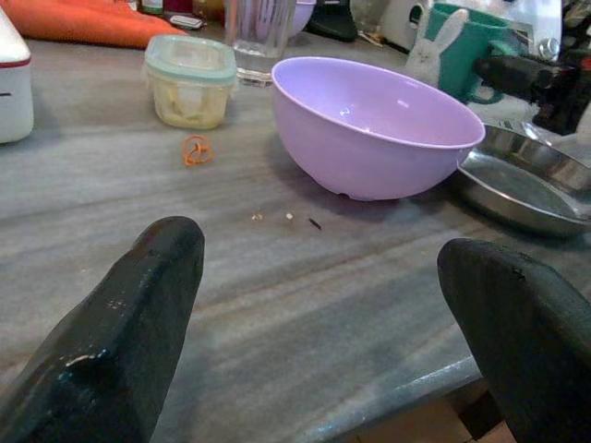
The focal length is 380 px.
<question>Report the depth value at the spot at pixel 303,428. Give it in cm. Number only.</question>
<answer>13.7</answer>
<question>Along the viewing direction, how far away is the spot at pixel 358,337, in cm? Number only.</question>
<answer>17.3</answer>
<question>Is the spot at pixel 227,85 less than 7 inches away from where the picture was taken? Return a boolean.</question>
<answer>false</answer>
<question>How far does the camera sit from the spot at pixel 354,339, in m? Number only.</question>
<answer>0.171</answer>
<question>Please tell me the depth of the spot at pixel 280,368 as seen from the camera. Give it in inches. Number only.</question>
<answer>6.0</answer>
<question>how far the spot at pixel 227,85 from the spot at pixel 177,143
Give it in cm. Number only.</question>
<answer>5.7</answer>
